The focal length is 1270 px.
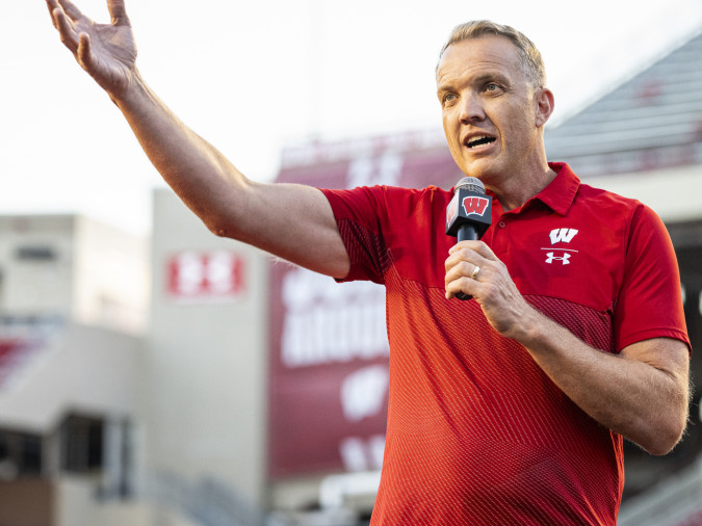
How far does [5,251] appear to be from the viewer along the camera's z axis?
23.1 m

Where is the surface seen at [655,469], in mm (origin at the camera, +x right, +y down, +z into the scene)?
(5039, 3414, 20920)

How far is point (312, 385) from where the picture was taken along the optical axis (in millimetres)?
19546

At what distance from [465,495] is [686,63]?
16.5 metres

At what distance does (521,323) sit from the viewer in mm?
1978

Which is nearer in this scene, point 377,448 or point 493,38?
point 493,38

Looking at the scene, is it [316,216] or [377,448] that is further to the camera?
[377,448]

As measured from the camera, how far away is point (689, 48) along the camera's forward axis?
17999 mm

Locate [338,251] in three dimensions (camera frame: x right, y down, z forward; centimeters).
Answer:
(-2, -2, 235)

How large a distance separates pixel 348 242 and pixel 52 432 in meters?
18.3

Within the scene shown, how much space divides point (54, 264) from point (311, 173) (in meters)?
6.10

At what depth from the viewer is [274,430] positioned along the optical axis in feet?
66.0

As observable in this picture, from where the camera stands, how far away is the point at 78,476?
20515 mm

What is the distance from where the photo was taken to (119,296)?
83.3ft

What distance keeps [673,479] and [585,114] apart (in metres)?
5.89

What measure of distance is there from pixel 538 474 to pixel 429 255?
45 centimetres

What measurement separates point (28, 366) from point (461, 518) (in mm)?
17211

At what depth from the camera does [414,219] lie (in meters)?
2.39

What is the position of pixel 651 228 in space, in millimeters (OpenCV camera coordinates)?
(551, -64, 2312)

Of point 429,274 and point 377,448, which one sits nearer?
point 429,274

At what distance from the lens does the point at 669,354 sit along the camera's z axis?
86.3 inches
